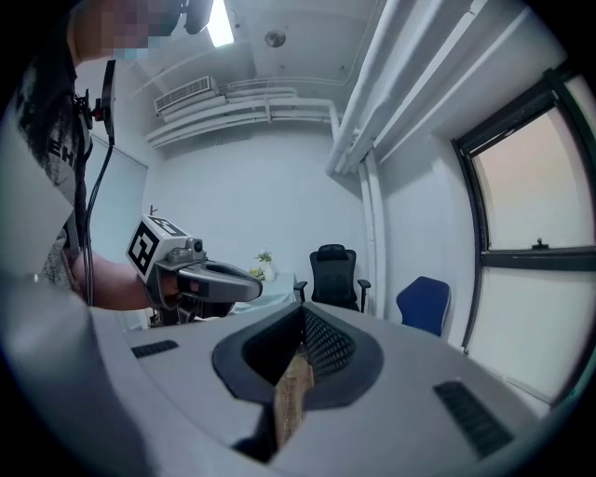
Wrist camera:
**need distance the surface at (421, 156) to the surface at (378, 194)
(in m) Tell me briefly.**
About 0.51 m apart.

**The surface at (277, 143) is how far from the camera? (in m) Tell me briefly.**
Roughly 1.79 m.

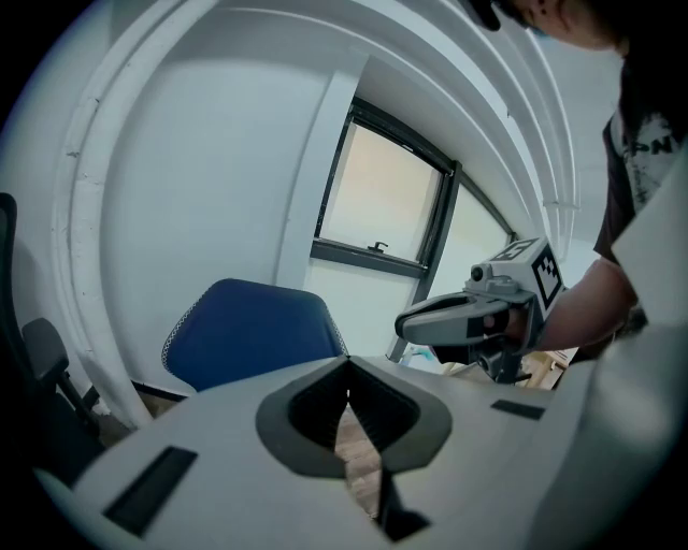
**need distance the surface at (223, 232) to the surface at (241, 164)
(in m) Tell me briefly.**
About 0.21 m apart.

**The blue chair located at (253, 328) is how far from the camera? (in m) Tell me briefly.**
Roughly 0.34 m.

